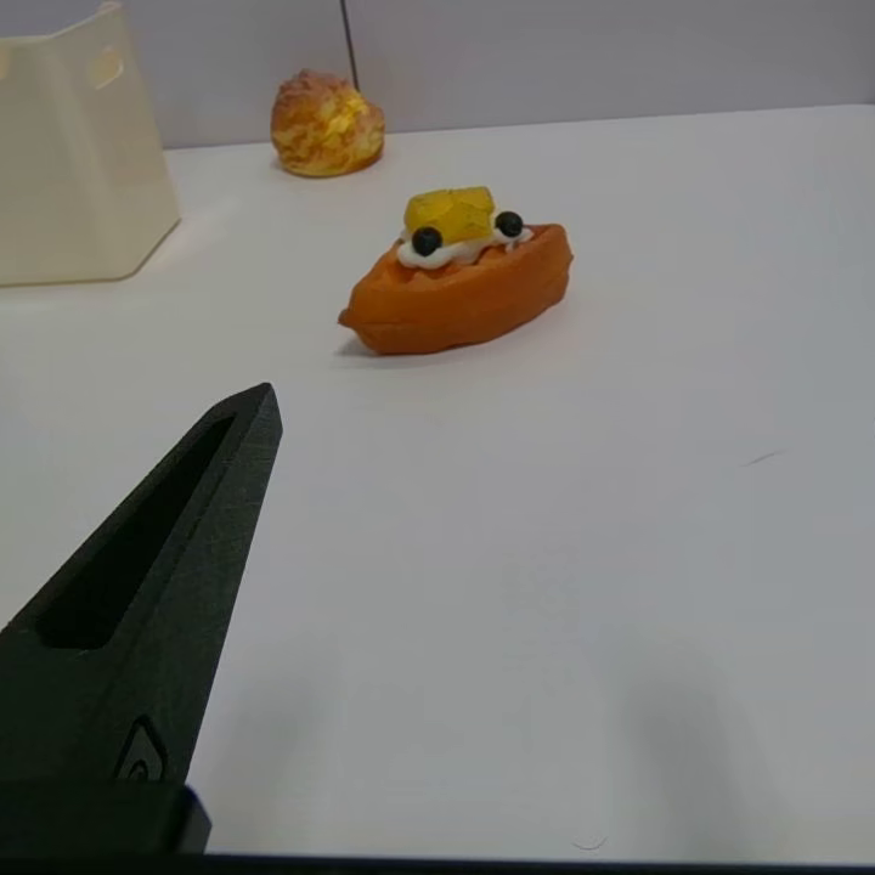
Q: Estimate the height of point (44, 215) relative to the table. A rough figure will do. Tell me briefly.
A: Measured up from the table, point (44, 215) is at 4 cm.
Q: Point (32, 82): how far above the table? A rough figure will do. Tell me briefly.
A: Relative to the table, the height of point (32, 82) is 10 cm.
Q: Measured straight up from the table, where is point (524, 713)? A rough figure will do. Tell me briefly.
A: Measured up from the table, point (524, 713) is at 0 cm.
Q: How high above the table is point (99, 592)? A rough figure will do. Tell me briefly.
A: Relative to the table, the height of point (99, 592) is 13 cm.
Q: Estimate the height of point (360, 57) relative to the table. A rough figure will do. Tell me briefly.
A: Point (360, 57) is 5 cm above the table.
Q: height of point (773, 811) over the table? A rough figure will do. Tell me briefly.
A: Measured up from the table, point (773, 811) is at 0 cm.
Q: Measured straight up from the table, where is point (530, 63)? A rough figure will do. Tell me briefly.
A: Relative to the table, the height of point (530, 63) is 4 cm.
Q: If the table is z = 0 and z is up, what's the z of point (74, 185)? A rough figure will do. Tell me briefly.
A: Point (74, 185) is 5 cm above the table.
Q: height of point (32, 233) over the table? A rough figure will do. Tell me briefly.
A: Measured up from the table, point (32, 233) is at 3 cm.
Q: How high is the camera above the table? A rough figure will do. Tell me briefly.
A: The camera is 19 cm above the table.
